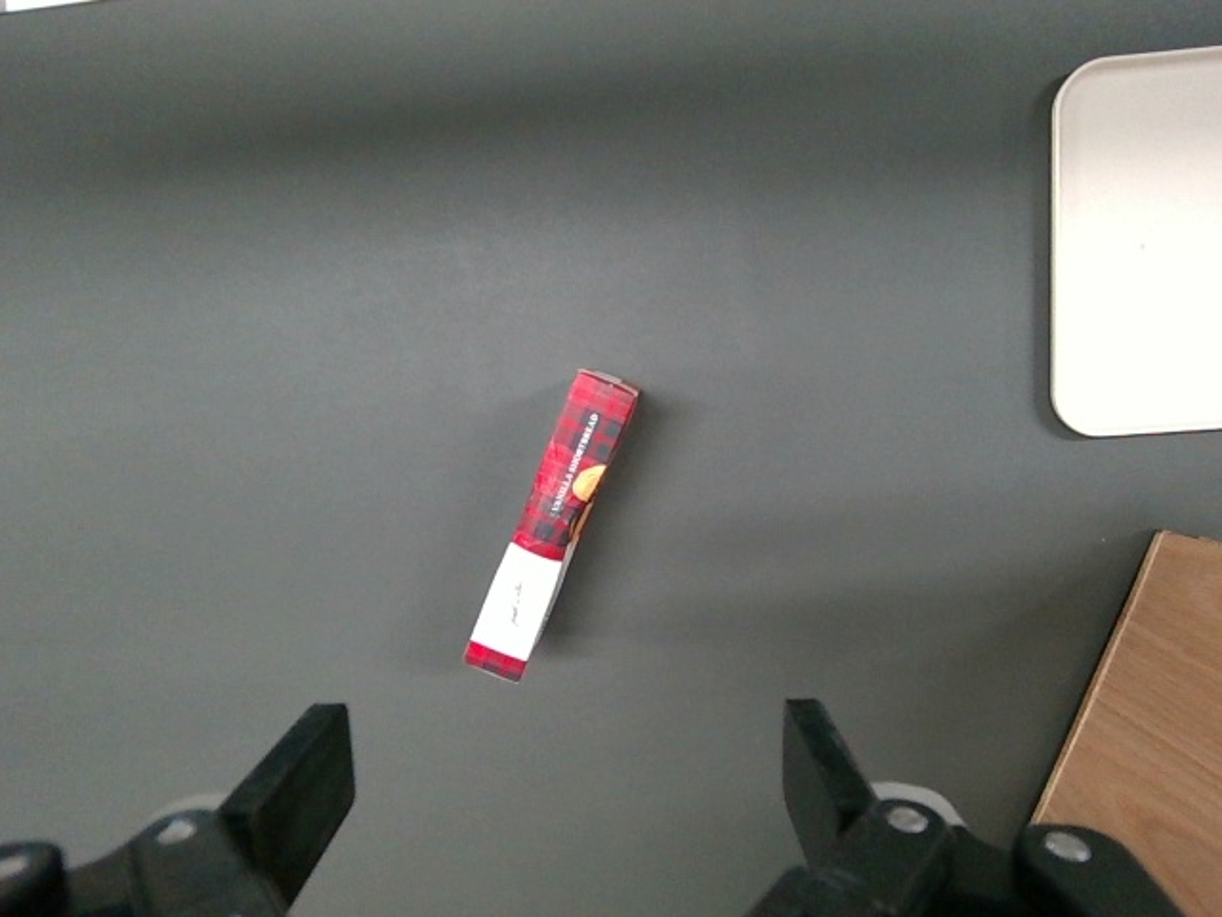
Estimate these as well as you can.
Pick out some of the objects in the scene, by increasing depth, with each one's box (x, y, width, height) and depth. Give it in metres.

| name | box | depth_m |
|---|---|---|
| red plaid box | [466, 371, 174, 311] | 0.474 |
| brown wooden board | [1033, 533, 189, 384] | 0.499 |
| white tray | [1052, 48, 170, 388] | 0.517 |

